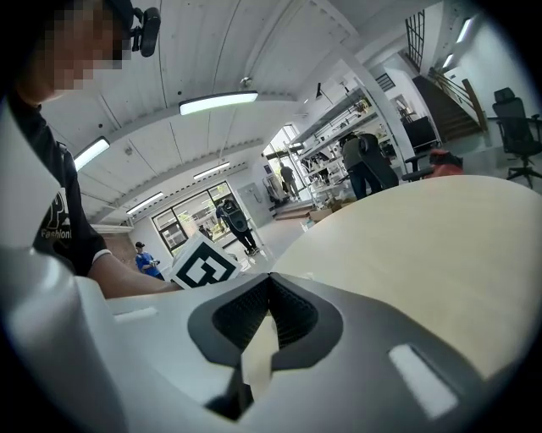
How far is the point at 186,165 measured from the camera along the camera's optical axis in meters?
3.021

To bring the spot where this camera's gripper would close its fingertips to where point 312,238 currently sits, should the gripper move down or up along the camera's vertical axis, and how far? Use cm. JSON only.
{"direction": "down", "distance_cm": 7.5}

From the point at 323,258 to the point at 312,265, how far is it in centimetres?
4.7

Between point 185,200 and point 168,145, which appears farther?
point 185,200

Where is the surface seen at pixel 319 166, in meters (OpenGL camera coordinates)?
(1.001, 0.973, -2.523)

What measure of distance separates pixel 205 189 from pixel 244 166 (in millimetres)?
1936

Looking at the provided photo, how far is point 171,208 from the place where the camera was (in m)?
4.255

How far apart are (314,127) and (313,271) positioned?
2.808 m

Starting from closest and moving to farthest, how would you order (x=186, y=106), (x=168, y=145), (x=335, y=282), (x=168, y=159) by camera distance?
(x=335, y=282) → (x=186, y=106) → (x=168, y=145) → (x=168, y=159)

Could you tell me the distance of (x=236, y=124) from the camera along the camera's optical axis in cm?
264.9

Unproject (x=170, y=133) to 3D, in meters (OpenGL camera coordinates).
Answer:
(-1.828, 1.427, -1.724)

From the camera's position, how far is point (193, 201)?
15.284ft

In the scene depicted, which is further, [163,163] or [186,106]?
[163,163]

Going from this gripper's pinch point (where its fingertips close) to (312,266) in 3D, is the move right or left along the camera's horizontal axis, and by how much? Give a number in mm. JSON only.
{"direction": "right", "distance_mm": 143}

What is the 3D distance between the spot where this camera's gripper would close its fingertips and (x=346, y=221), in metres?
0.580

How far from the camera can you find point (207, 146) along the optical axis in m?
2.875

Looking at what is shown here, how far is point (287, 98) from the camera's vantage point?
2.309 metres

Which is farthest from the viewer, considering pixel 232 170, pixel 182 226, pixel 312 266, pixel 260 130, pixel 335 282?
pixel 232 170

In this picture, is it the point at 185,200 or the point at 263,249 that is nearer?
the point at 263,249

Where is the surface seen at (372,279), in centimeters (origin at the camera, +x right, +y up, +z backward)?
(22.9, -15.5, -23.0)

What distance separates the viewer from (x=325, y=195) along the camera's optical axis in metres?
3.245

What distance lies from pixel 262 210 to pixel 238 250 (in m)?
2.246

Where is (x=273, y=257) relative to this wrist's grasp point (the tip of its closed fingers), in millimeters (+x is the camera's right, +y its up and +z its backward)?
(40, -779, -2163)

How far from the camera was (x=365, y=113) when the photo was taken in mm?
1408

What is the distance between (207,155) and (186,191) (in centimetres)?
214.8

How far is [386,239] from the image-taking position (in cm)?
30.6

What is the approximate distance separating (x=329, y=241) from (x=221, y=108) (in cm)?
274.0
